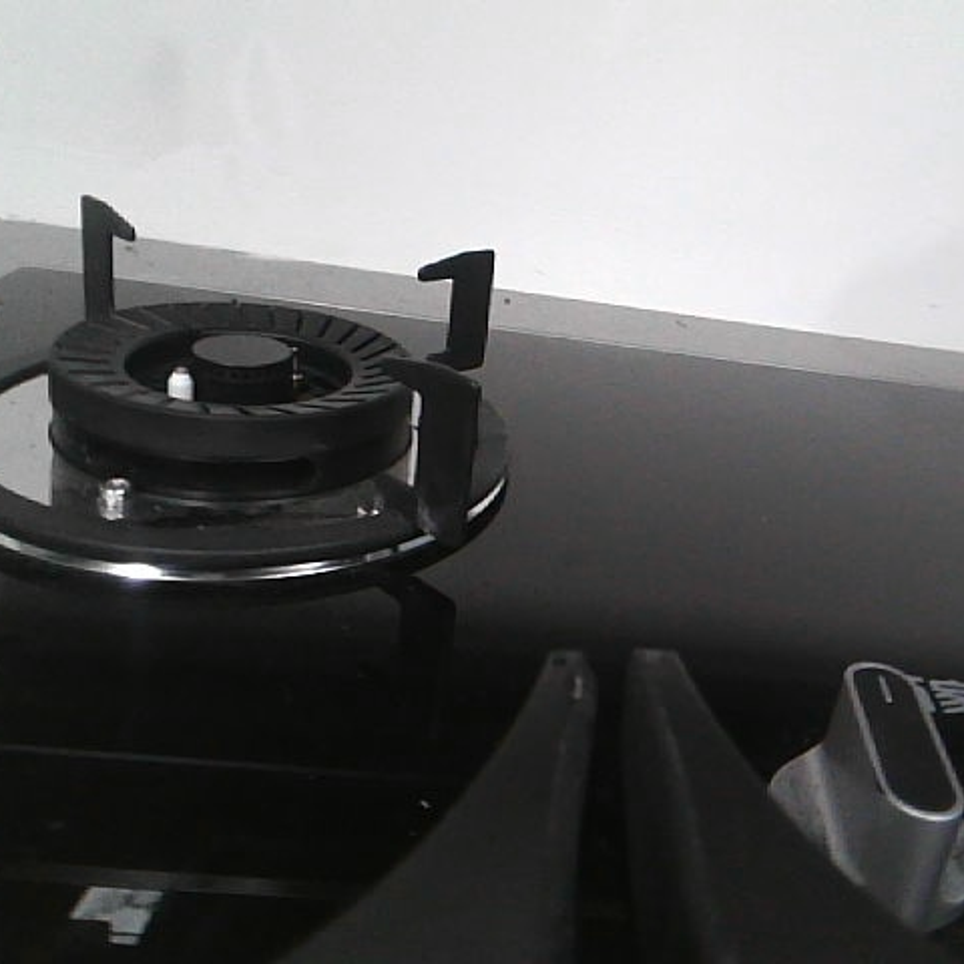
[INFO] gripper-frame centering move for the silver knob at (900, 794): right: 5 cm; down: 5 cm
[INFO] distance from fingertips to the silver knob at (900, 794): 8 cm
